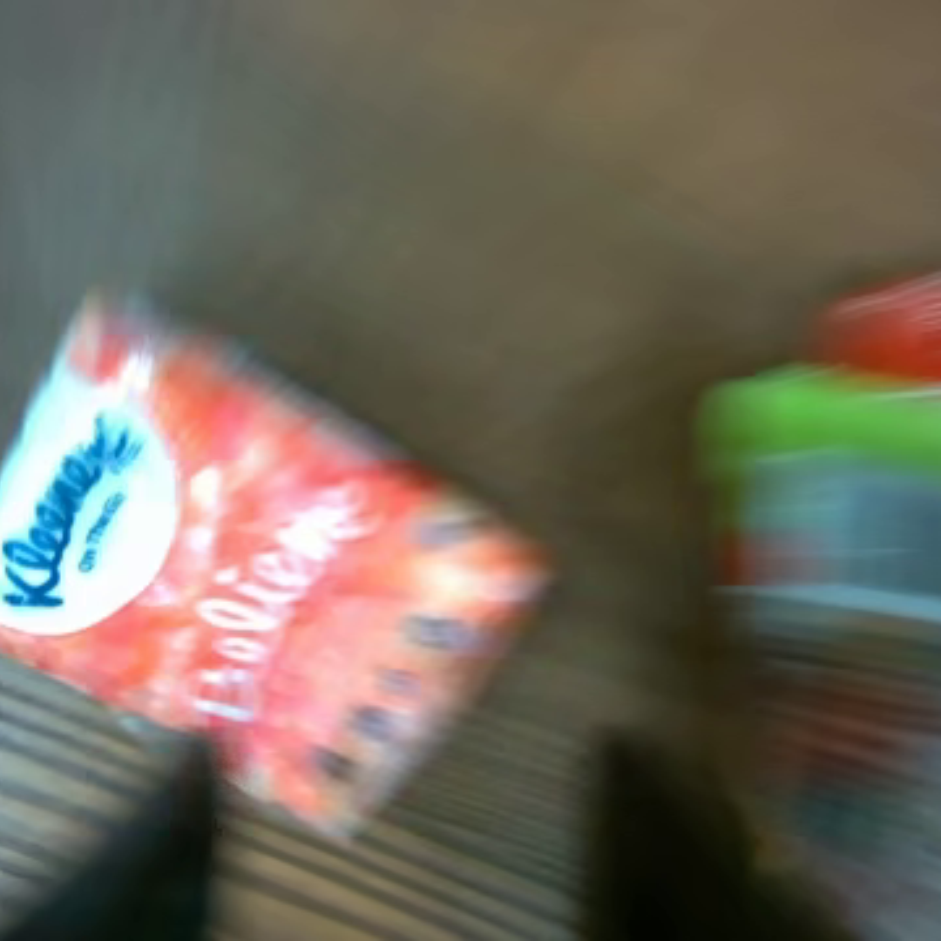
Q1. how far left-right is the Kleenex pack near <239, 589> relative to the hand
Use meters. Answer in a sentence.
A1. The sideways correction needed to align the end effector with the Kleenex pack near <239, 589> is 0.03 m left.

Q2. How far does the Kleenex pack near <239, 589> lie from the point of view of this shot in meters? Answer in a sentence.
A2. The Kleenex pack near <239, 589> sits 0.12 m from the camera.

